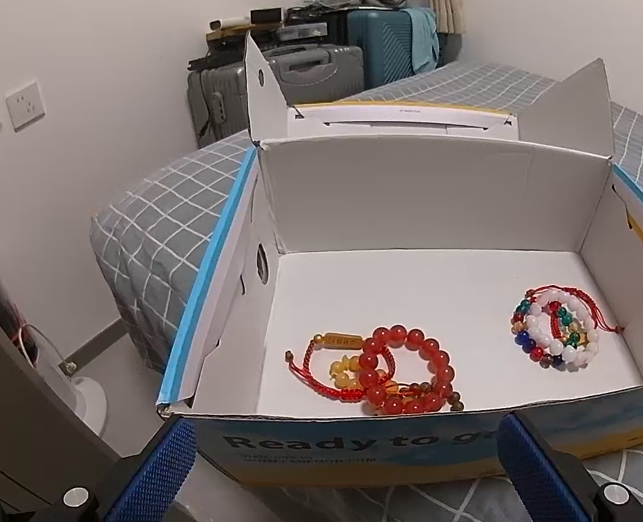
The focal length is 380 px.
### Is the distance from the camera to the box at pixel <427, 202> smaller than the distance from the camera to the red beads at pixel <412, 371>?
No.

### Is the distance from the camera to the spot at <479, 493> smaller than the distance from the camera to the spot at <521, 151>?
Yes.

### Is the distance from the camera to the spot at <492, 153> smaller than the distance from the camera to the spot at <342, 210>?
Yes.

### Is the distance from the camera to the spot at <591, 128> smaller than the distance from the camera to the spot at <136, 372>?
Yes.

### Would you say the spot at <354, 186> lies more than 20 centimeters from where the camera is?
Yes.

